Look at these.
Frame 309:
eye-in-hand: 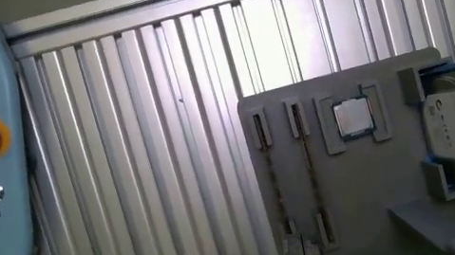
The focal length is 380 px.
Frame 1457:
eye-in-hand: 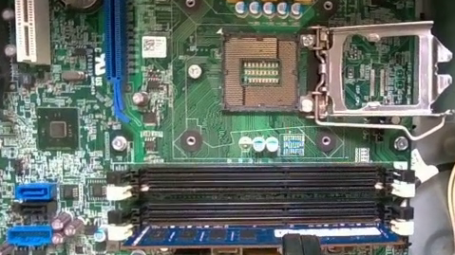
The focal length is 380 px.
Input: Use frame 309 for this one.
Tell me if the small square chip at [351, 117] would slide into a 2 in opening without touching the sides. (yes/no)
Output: yes
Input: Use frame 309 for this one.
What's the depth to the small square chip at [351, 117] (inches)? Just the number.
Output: 13.9
